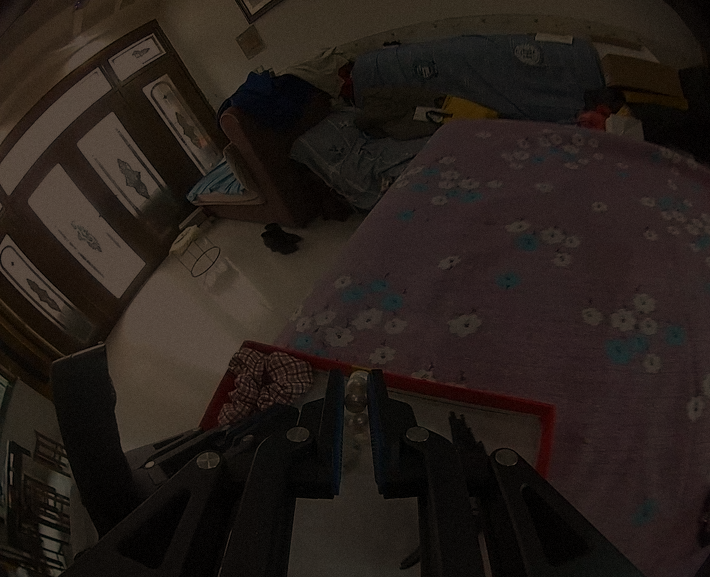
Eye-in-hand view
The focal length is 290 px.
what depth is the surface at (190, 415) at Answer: 130 centimetres
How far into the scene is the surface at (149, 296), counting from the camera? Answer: 241 centimetres
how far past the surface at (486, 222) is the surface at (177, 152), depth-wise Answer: 230 centimetres
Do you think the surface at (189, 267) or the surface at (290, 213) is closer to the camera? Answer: The surface at (290, 213)
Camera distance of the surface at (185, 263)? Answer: 234 centimetres
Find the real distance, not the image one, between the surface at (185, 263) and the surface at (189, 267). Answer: 7 centimetres
